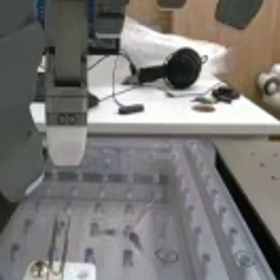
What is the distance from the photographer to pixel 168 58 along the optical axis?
931 mm

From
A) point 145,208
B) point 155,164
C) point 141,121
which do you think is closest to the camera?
point 145,208

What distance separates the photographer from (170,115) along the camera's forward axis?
0.693m

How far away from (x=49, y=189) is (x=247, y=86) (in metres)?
2.471

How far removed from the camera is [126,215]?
0.753ft

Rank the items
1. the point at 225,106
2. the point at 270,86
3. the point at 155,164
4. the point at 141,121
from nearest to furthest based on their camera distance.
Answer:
1. the point at 155,164
2. the point at 141,121
3. the point at 225,106
4. the point at 270,86

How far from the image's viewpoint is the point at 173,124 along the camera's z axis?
0.645 metres

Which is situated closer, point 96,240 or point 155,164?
point 96,240

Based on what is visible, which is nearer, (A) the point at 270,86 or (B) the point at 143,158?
(B) the point at 143,158

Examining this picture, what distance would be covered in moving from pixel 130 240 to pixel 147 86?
782 millimetres

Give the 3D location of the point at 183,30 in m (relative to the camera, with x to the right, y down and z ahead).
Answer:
(0.354, -0.676, 2.378)

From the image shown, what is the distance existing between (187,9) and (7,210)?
234.0 centimetres

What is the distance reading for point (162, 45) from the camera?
3.271ft

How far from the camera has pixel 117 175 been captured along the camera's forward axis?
286 millimetres

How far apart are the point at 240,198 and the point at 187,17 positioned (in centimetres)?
224.4

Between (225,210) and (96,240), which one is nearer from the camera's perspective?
(96,240)

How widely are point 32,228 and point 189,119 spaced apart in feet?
1.646

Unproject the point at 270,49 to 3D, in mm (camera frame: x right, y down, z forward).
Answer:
(1076, -566, 2459)

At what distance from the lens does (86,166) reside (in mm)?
299

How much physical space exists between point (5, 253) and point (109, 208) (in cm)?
8.1

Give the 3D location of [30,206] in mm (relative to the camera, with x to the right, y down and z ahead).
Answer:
(-88, 41, 232)

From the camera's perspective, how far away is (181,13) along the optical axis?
2351 mm

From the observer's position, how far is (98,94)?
852 millimetres
